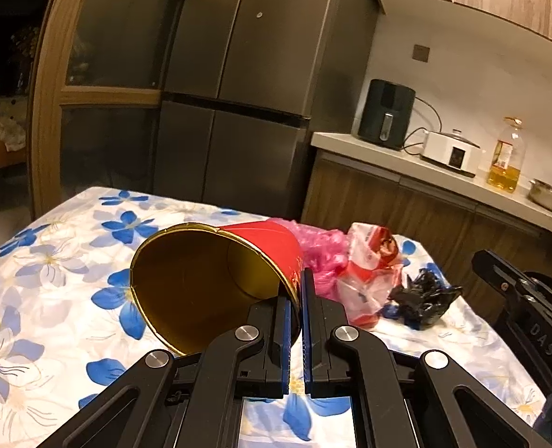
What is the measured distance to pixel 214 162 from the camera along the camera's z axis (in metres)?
1.085

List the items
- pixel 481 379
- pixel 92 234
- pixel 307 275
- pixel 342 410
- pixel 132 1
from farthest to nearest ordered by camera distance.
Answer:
pixel 132 1 → pixel 92 234 → pixel 481 379 → pixel 342 410 → pixel 307 275

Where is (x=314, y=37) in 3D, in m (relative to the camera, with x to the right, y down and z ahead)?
(0.116, -0.596, 0.774)

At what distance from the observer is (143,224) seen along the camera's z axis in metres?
0.433

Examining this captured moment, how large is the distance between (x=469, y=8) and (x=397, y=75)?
0.568 m

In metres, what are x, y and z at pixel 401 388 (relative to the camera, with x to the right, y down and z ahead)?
(0.035, 0.048, 0.067)

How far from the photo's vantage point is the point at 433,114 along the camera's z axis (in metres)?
1.218

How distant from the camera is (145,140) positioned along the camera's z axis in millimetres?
1274

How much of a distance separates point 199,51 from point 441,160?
108.9 centimetres

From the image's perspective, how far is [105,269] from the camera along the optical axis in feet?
1.003

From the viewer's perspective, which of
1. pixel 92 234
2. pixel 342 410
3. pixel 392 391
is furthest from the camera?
pixel 92 234

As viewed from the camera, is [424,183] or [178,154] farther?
[178,154]

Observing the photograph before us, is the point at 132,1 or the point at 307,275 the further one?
the point at 132,1

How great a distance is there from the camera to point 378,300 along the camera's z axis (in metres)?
0.294

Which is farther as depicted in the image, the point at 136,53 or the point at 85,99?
the point at 136,53

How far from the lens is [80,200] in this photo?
1.530 feet

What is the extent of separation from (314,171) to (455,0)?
0.979 meters

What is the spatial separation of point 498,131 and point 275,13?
1.203 metres

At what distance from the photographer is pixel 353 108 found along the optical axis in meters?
1.335

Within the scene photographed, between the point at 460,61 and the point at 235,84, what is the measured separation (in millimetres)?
1142

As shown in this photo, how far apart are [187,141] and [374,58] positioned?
1051 mm

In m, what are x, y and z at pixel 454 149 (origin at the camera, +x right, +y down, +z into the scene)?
(0.716, -0.294, 0.968)

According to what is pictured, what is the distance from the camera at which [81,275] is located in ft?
0.919
